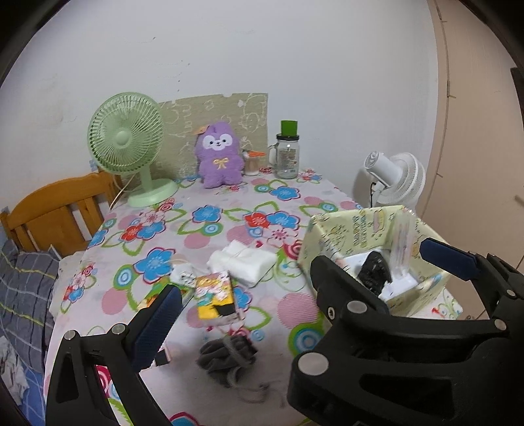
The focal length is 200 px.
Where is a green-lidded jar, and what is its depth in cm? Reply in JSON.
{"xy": [288, 154], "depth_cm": 58.5}
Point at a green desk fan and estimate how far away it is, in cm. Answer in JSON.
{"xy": [126, 151], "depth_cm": 37.1}
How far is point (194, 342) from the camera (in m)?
0.21
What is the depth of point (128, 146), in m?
0.37
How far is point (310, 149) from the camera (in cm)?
74.1
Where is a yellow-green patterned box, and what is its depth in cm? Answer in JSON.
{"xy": [354, 226], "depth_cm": 28.1}
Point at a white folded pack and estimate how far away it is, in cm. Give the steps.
Position in the image: (242, 262)
Opposite edges: (212, 253), (272, 273)
Apparent span = √((272 − 212)² + (273 − 253)²) = 63 px
Actual span ≈ 9.9 cm
Depth = focal length × actual span / apparent span = 200 × 9.9 / 63 = 31.4 cm
